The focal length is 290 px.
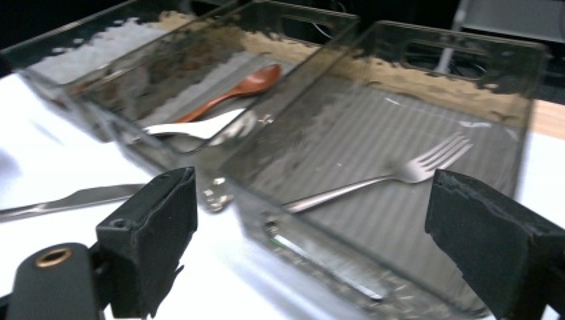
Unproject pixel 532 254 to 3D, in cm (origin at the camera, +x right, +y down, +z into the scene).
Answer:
(5.2, 2.0, 6.0)

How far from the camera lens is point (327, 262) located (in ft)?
0.549

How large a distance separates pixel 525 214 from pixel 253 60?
40.9 centimetres

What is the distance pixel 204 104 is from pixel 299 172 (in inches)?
5.86

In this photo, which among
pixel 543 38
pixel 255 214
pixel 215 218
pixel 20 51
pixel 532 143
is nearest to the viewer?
pixel 255 214

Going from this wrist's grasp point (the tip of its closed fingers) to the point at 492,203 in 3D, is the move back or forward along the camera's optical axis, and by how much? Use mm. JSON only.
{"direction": "back", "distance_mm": 41}

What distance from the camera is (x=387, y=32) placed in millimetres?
317

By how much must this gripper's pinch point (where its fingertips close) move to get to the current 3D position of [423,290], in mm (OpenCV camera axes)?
(53, 50, 13)

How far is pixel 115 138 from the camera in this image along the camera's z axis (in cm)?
28.0

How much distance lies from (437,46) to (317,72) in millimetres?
130

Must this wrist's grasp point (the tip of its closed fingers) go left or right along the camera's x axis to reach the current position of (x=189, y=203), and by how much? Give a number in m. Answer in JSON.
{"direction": "left", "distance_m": 0.036}

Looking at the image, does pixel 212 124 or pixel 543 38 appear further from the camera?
pixel 543 38

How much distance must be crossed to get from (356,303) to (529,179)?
0.636ft

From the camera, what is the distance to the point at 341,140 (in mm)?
298

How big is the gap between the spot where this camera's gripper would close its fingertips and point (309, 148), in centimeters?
17.8

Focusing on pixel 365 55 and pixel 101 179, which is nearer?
pixel 101 179

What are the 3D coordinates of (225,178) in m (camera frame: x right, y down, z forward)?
(-0.034, 0.011, 0.177)

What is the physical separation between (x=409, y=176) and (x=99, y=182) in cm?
29.9

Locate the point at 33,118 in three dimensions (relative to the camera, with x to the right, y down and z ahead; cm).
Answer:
(-32.6, -5.5, 37.8)

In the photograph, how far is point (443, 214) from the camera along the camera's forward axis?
88 mm

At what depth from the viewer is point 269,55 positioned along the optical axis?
17.02 inches

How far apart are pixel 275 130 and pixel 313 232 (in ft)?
0.310

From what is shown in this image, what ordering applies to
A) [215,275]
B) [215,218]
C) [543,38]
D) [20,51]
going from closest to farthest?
[215,275] → [215,218] → [20,51] → [543,38]

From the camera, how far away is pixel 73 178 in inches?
11.68

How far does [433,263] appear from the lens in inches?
8.05

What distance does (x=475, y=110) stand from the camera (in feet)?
1.009

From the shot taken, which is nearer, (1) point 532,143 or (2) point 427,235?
(2) point 427,235
